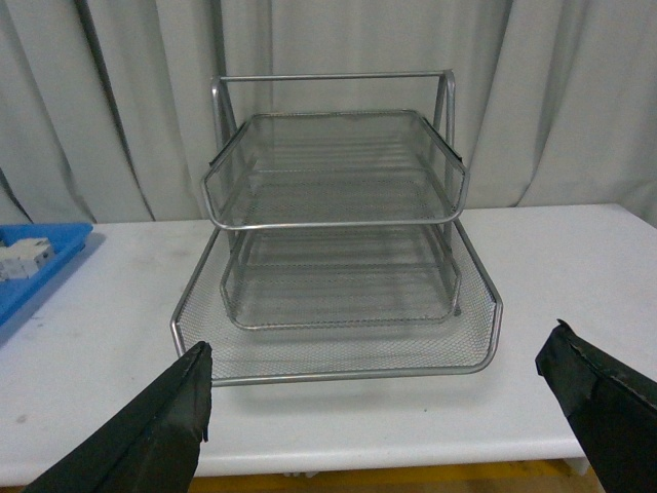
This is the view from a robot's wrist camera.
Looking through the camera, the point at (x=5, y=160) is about 65.6 centimeters away.
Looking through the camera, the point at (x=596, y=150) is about 68.1 centimeters away.
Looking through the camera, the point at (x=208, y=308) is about 39.0 centimeters away.
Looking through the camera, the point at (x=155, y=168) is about 67.9 centimeters away.
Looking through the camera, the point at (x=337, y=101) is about 64.4 centimeters away.
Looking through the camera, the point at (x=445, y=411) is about 38.5 centimeters away.
